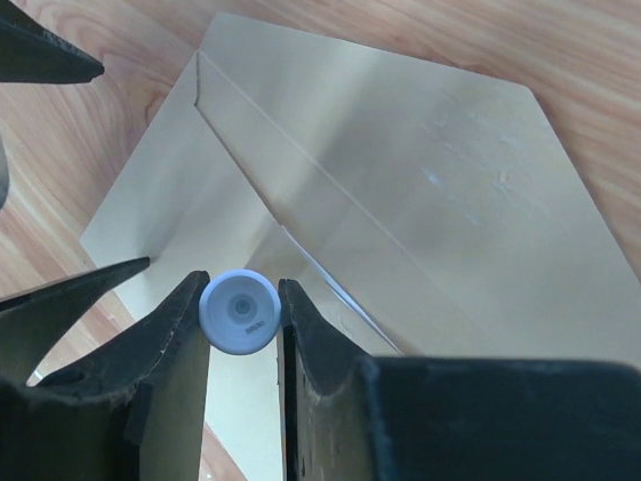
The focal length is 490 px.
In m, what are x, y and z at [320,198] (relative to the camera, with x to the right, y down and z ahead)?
(0.000, -0.015, 0.177)

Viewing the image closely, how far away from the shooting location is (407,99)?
163mm

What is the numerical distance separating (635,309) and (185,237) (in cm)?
15.5

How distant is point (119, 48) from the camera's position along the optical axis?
21.4 cm

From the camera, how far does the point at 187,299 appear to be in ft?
0.39

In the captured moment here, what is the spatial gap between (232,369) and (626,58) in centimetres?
16.4

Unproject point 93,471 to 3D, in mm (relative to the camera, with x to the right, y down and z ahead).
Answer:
(-26, 26, 54)

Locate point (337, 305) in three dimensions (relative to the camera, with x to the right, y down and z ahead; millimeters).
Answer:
(6, 23, 176)

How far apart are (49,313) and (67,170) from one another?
11.8cm

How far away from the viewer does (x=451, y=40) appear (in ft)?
0.52

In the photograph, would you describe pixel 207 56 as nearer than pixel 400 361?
No

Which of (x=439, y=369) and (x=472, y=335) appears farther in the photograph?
(x=472, y=335)

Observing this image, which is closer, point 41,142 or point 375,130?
point 375,130

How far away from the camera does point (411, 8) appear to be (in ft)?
0.53

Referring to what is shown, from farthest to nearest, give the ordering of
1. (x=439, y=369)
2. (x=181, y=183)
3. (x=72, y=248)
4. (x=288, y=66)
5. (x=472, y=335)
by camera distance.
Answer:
(x=72, y=248) > (x=181, y=183) > (x=288, y=66) > (x=472, y=335) > (x=439, y=369)

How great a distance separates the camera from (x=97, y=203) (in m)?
0.22

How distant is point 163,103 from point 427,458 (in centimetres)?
20.3

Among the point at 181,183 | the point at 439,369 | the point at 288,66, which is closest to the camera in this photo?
the point at 439,369

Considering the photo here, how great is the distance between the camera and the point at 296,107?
0.18 m

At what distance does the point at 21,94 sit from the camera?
0.24m

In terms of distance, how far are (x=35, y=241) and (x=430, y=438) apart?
265mm

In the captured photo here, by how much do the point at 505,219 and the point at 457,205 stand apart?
0.01m

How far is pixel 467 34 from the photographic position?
155 millimetres
